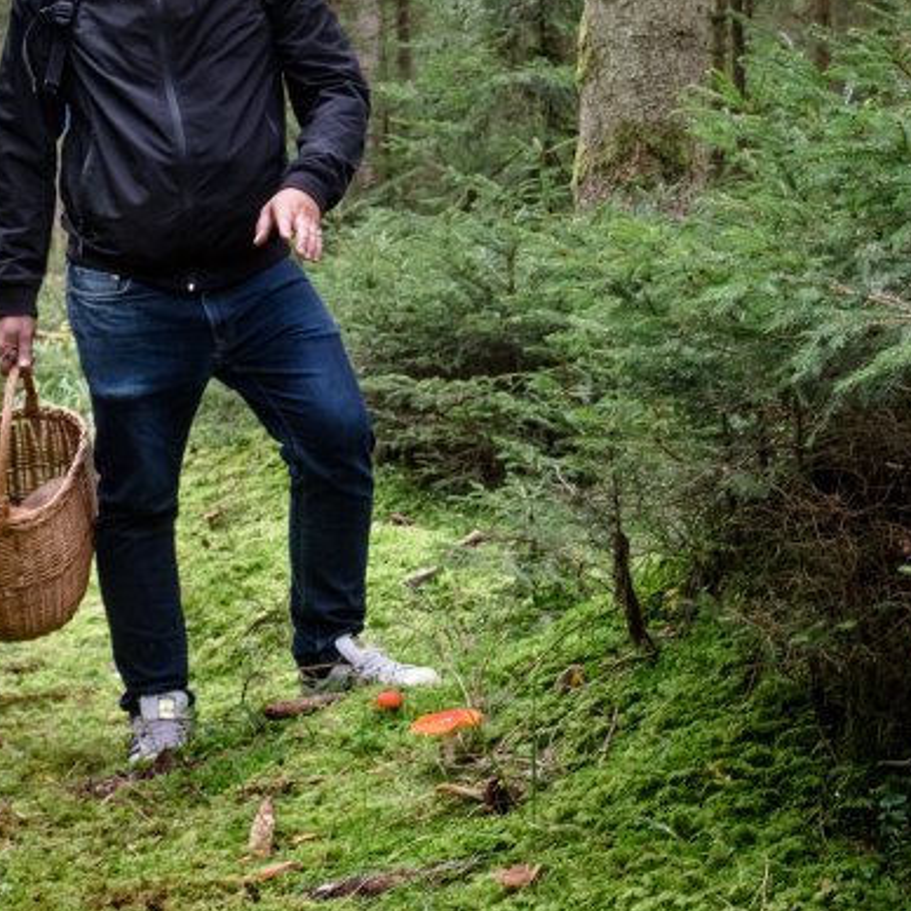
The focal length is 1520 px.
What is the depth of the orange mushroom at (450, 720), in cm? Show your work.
Edge pixels: (410, 730), (482, 715)
Real size ≈ 16.8 cm
Size in the image = √((482 - 410)² + (730 - 715)²) = 74 px
Distance = focal length · real size / size in the image = 1520 · 16.8 / 74 = 345.1 cm
